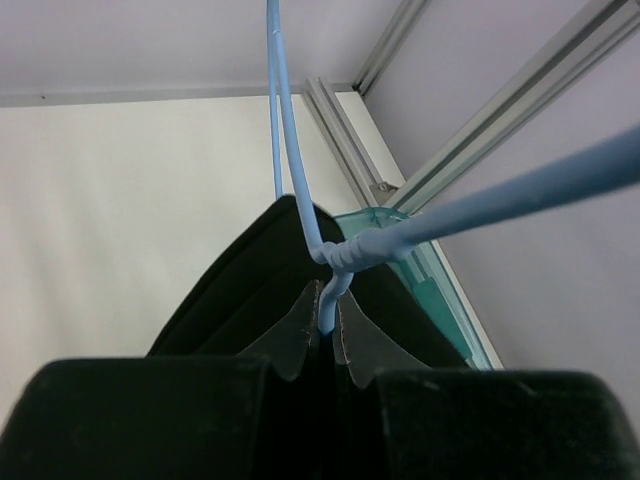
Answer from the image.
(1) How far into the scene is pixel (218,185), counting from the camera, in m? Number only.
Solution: 0.581
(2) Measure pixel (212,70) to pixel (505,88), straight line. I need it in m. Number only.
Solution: 0.456
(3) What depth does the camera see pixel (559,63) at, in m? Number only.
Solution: 0.360
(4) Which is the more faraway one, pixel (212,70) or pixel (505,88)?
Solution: pixel (212,70)
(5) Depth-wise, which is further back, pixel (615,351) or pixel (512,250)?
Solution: pixel (512,250)
